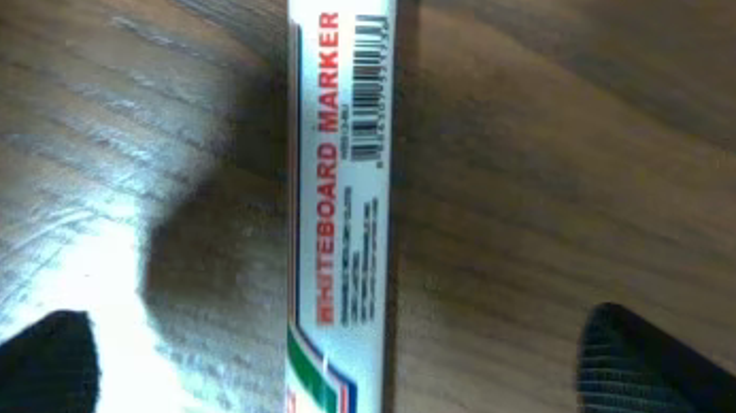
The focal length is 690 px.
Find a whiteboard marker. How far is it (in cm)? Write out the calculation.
Pixel: (343, 216)
Opposite edges: (289, 201), (387, 203)
Apparent size = √((387 − 289)² + (203 − 201)²) = 98 px
True size ≈ 1.4 cm
Distance = focal length × true size ÷ apparent size = 690 × 1.4 ÷ 98 = 9.9 cm
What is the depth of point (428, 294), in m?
0.12
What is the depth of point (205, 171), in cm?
11.6
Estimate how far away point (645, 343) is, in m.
0.08
